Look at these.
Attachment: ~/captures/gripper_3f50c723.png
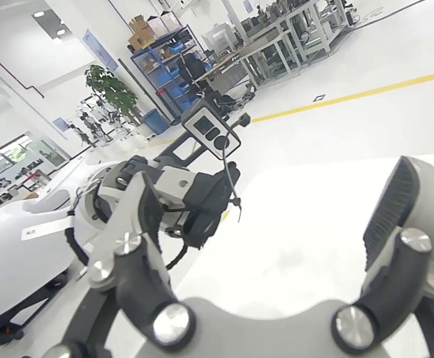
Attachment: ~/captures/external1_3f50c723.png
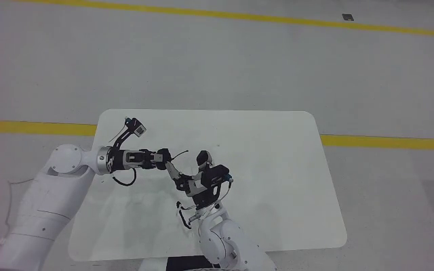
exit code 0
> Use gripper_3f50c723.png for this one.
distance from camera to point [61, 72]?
6.51 m
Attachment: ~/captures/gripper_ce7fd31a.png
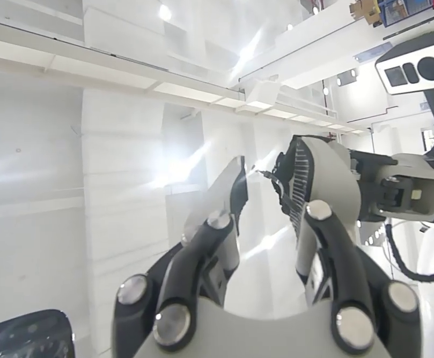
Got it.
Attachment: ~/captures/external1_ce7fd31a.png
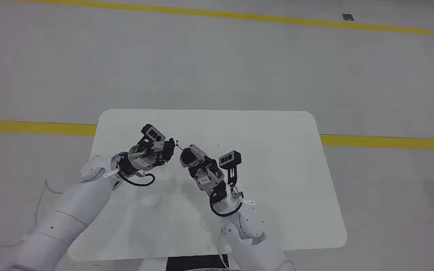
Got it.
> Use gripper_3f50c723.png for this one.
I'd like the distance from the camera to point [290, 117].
2.50 m
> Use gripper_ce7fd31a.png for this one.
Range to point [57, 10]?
3.78 m
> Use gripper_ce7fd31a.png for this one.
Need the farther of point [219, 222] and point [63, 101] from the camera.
Point [63, 101]
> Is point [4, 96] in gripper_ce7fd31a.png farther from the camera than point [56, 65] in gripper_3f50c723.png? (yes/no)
No
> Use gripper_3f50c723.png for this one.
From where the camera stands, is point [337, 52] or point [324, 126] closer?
Point [324, 126]
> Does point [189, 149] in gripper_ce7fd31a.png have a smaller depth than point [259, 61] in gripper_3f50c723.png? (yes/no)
No
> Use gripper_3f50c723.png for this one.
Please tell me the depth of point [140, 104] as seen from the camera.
5.43 m
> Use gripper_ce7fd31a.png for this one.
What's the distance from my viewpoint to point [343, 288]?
0.06 m
